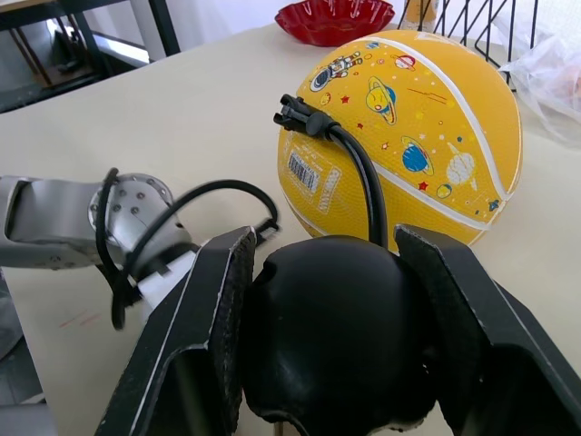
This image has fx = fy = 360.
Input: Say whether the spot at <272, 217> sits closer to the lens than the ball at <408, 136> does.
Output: no
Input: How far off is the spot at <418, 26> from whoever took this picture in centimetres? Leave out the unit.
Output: 61.6
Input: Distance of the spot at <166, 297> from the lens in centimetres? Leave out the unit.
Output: 6.6
